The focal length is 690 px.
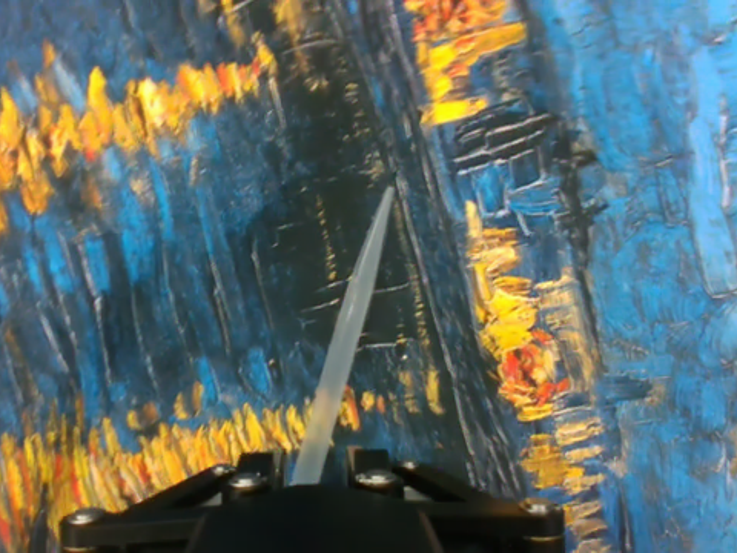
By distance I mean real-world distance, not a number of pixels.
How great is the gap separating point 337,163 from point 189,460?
0.451 feet

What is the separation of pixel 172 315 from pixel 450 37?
0.148 metres

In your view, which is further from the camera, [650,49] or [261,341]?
[261,341]

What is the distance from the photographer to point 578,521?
284 mm

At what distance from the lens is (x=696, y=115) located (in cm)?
25.0

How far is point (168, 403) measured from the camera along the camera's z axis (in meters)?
0.281

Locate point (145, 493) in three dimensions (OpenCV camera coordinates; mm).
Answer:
(-95, 92, 291)

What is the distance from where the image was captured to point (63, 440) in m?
0.286

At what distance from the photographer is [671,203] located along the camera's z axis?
25.6cm

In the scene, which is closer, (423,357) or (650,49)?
(650,49)

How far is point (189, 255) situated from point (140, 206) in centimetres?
2.7

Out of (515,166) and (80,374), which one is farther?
(80,374)

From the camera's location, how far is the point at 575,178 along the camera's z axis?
25.6 centimetres

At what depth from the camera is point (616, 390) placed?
0.892 feet

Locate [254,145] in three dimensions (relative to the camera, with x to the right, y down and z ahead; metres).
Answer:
(-0.043, -0.049, 0.256)

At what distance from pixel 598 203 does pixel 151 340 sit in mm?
179

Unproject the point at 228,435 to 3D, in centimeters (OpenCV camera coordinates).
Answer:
(-5.8, 6.6, 28.4)

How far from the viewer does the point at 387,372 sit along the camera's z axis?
0.275 metres

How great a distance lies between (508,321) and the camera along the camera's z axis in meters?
0.267

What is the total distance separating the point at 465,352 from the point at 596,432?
0.195 ft

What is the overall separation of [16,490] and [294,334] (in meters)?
0.143
